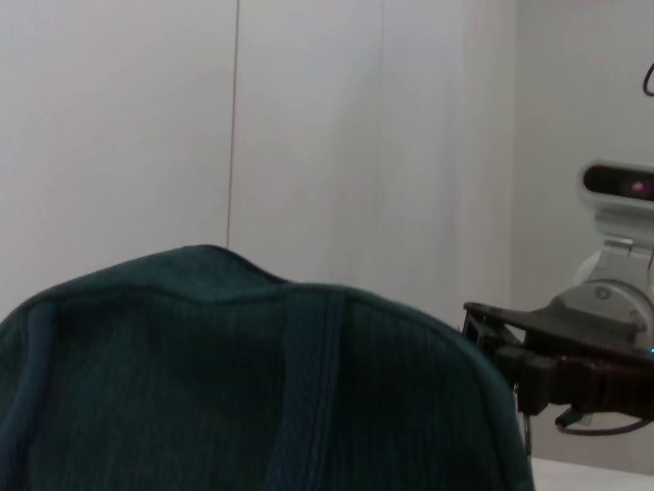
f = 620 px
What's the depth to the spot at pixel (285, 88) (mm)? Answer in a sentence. From where the picture was taken, the spot at pixel (285, 88) is about 811 millimetres away.
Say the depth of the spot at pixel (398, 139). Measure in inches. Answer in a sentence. The spot at pixel (398, 139) lies at roughly 42.6 inches from the camera.
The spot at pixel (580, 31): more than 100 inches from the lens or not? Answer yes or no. No.
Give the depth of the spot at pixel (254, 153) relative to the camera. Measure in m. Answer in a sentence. From the lens, the spot at pixel (254, 153) is about 0.754 metres away.
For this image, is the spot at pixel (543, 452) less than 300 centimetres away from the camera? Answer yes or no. Yes.
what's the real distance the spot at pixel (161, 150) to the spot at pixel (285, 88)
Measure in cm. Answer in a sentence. The vector from the spot at pixel (161, 150) to the spot at pixel (285, 88) has a length of 23.9 centimetres.
